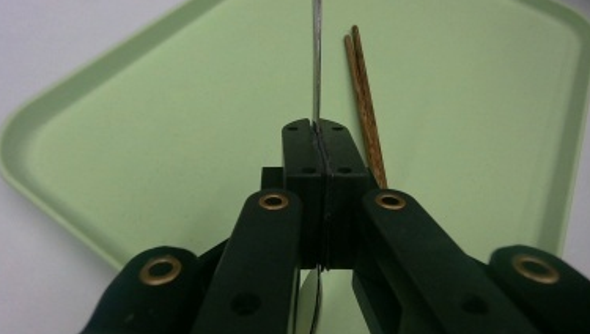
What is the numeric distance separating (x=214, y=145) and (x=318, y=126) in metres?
0.096

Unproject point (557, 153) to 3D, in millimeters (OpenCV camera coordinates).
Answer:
(173, -9, 225)

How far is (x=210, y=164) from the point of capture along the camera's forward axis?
185mm

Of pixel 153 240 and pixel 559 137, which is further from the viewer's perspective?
pixel 559 137

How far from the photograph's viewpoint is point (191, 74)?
216 mm

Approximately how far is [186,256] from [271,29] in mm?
219

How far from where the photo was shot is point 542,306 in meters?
0.054

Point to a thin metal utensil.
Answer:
(317, 46)

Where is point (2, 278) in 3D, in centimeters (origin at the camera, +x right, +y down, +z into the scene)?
(-12.5, 4.7, 14.3)

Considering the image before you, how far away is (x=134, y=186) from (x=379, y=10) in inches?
9.25

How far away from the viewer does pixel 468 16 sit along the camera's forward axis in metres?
0.299

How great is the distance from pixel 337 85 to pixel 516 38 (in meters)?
0.182

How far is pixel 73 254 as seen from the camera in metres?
0.153

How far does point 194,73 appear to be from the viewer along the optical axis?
8.55 inches

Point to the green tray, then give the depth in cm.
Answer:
[154, 133], 19.0 cm

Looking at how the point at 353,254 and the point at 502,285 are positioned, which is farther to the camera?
the point at 353,254

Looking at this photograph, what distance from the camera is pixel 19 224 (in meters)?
0.155

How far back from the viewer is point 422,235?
0.067 metres
